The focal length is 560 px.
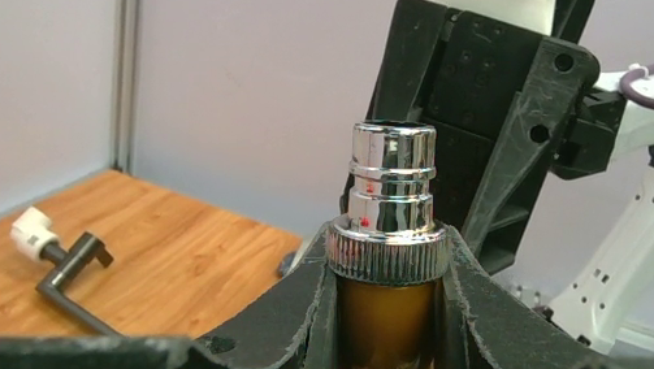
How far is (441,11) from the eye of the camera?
233 millimetres

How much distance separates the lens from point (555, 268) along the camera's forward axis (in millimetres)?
861

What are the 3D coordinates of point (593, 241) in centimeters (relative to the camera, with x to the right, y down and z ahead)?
(40.9, 8.7, 82.1)

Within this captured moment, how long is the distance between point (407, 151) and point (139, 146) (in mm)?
1021

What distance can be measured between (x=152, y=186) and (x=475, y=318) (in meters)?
0.960

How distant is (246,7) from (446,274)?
0.851 metres

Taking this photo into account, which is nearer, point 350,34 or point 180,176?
point 350,34

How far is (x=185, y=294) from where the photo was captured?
2.450ft

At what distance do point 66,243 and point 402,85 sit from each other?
69.6 centimetres

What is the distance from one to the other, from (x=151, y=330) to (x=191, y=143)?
1.377ft

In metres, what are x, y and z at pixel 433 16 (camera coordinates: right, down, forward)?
(0.045, -0.072, 0.233)

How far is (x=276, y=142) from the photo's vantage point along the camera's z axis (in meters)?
0.959

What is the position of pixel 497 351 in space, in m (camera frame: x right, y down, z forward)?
(0.022, 0.022, 0.072)

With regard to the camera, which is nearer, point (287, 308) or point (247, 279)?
point (287, 308)

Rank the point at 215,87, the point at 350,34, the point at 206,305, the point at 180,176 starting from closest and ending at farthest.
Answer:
the point at 206,305 → the point at 350,34 → the point at 215,87 → the point at 180,176

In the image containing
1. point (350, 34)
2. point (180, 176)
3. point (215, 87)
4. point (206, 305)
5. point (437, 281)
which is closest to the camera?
point (437, 281)

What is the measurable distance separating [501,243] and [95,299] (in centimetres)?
59.2

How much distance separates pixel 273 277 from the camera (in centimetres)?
81.3

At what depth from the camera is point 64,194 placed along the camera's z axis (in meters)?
0.921

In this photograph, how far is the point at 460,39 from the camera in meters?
0.238

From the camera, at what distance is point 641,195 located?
0.521 metres

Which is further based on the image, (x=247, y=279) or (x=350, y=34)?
(x=350, y=34)

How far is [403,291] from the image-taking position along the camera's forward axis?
109mm
